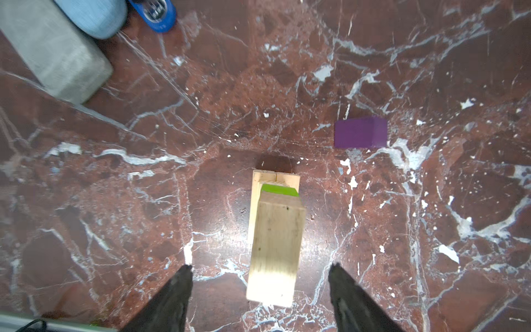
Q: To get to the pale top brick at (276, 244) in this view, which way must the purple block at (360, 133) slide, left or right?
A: Left
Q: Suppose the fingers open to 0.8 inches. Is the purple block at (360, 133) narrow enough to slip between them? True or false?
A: False
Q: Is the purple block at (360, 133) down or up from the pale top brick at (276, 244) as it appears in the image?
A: Up
